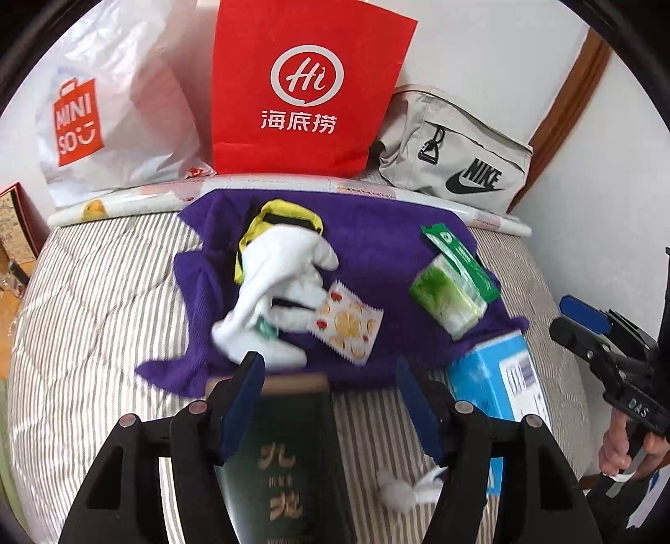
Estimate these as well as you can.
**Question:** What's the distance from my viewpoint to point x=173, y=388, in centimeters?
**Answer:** about 15.2cm

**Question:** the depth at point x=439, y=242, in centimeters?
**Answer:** about 28.8cm

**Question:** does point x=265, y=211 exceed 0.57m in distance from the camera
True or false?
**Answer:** false

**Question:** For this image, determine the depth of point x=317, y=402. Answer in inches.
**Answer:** about 5.7in

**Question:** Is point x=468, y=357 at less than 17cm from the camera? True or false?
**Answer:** false

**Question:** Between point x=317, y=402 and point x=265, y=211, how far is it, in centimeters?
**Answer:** about 20.1cm

